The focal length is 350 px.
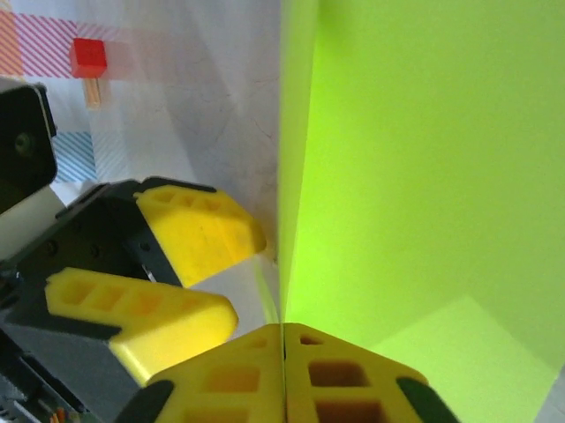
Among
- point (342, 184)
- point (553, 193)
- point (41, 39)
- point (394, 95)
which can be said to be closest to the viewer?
point (553, 193)

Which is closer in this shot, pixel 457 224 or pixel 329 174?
pixel 457 224

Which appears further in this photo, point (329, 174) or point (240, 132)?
point (240, 132)

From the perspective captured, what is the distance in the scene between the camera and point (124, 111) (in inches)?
14.28

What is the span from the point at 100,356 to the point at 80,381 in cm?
2.0

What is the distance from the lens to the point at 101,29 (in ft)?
1.266

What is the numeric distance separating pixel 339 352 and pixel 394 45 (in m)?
0.085

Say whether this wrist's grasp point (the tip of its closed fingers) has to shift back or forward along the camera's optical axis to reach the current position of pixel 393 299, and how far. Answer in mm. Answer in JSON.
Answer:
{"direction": "forward", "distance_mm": 23}

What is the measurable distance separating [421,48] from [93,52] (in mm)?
405

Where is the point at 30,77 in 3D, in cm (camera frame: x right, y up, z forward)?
(-39.2, 21.5, 54.2)

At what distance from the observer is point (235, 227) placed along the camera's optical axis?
6.30 inches

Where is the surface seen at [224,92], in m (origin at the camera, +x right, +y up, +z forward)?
(-0.029, 0.064, 0.186)

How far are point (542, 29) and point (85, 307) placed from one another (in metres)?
0.142

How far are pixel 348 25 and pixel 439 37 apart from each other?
0.109 ft

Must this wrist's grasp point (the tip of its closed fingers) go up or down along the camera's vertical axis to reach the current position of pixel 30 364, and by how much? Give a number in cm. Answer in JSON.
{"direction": "down", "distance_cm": 2.1}

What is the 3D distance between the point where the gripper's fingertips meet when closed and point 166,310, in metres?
0.042

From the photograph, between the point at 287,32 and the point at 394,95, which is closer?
the point at 394,95

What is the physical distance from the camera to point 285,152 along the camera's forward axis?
0.151 m

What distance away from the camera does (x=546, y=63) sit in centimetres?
7.3

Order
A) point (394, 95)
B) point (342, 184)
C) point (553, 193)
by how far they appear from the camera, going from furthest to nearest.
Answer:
point (342, 184) → point (394, 95) → point (553, 193)

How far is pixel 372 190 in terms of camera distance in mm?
115

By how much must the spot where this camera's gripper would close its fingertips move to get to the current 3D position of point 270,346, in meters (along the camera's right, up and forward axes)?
(-0.003, 0.005, -0.016)

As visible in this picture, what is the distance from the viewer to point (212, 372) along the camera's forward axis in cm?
6.9

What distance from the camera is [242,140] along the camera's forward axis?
0.586 ft

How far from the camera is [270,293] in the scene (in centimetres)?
18.0

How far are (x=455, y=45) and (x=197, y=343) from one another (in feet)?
0.376

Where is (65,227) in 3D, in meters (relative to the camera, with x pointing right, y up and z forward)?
(-0.091, -0.006, 0.147)
